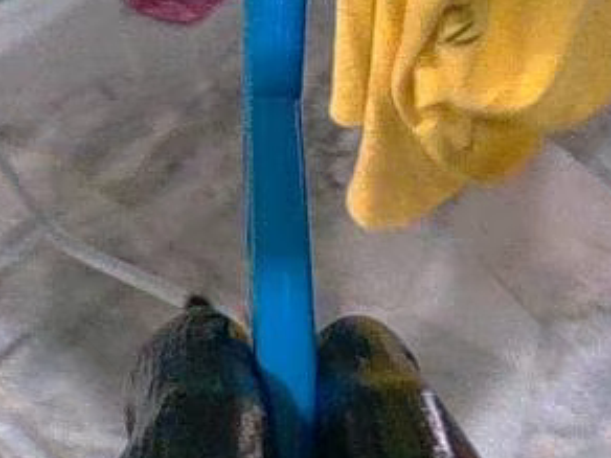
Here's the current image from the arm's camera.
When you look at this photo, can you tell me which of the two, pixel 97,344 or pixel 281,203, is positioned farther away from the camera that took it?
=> pixel 97,344
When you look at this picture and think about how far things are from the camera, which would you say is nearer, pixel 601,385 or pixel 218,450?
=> pixel 218,450
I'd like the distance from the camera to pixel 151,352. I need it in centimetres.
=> roughly 8.4 centimeters
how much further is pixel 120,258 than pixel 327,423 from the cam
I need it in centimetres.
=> roughly 105.7 centimeters
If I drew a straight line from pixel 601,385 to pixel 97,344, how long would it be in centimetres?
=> roughly 59.5 centimeters
